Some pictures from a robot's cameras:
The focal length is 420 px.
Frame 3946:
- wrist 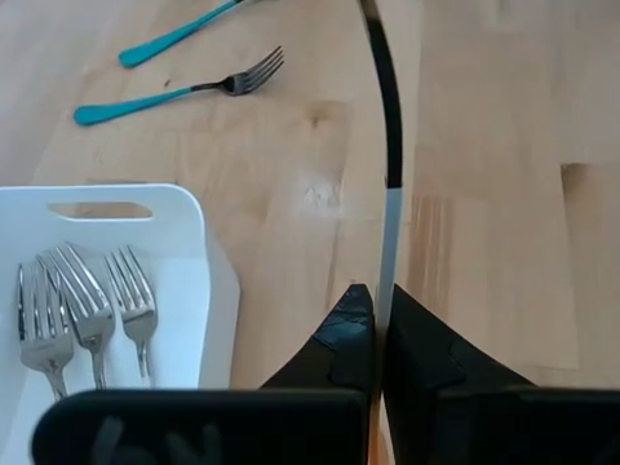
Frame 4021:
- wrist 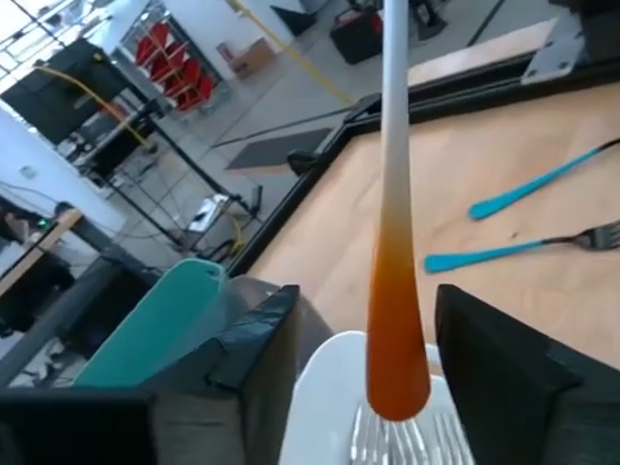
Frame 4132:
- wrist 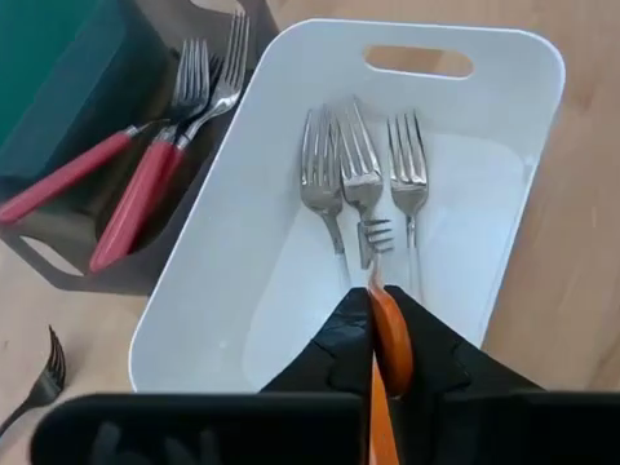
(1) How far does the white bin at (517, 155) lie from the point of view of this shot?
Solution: 226 millimetres
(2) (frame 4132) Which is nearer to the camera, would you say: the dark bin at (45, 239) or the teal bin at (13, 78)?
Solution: the dark bin
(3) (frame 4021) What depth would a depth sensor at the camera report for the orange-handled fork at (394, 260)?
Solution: 96 millimetres
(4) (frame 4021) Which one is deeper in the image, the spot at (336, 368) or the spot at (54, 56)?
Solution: the spot at (54, 56)
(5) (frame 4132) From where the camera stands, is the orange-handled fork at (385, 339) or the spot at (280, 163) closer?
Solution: the orange-handled fork at (385, 339)
